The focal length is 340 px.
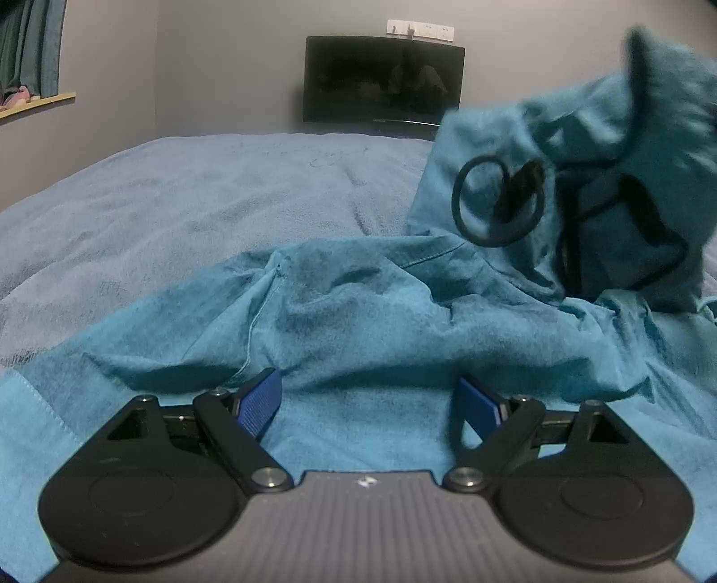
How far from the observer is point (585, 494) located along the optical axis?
4.9 cm

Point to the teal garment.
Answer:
(359,323)

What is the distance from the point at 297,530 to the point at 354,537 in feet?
0.034

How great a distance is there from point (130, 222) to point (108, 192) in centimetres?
17.3

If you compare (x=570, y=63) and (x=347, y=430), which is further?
(x=570, y=63)

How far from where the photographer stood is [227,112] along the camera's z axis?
5.743 feet

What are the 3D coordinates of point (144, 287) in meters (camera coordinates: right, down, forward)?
(-0.160, -0.010, 0.207)

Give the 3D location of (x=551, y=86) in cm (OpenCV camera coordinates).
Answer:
(108.9, -123.5, 139.0)

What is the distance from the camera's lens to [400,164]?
0.543 meters

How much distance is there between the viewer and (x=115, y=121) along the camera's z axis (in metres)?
1.395

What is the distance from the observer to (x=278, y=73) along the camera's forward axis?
5.246 feet

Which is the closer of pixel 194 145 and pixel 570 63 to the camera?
pixel 194 145

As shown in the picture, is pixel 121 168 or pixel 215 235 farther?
pixel 121 168

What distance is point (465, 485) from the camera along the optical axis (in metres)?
0.060

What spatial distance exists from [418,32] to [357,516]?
2050mm

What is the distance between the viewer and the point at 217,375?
0.486 ft

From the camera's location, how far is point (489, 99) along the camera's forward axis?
151.6 centimetres

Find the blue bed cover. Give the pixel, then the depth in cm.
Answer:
(179,197), 35.5 cm

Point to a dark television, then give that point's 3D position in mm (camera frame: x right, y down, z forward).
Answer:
(381, 81), at (95, -1119, 1427)

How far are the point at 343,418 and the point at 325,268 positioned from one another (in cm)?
8.1
